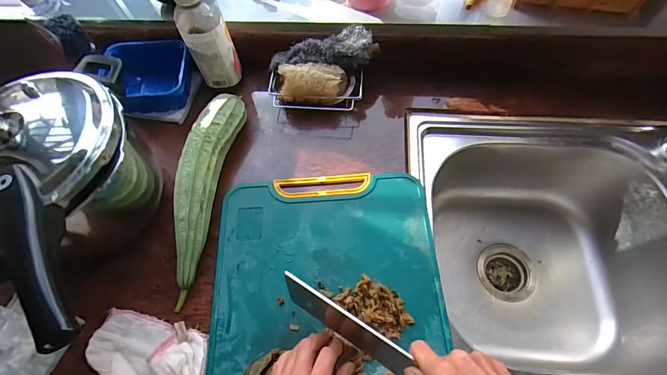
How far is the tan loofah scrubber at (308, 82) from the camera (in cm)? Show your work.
Edge pixels: (282, 81), (348, 81)
Physical size: about 10.7 cm
Size in pixels = 348 - 282 = 66 px
Focal length: about 350 px
Depth = focal length * physical size / size in pixels = 350 * 10.7 / 66 = 56.7 cm
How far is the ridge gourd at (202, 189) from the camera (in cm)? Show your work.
Edge pixels: (241, 101), (174, 310)
Physical size: about 31.6 cm
Size in pixels = sqrt((241 - 174)^2 + (310 - 101)^2) = 219 px
Depth = focal length * physical size / size in pixels = 350 * 31.6 / 219 = 50.5 cm
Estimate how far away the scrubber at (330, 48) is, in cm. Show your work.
Edge pixels: (268, 69), (372, 36)
Physical size: about 17.4 cm
Size in pixels = sqrt((372 - 268)^2 + (69 - 36)^2) = 109 px
Depth = focal length * physical size / size in pixels = 350 * 17.4 / 109 = 55.9 cm
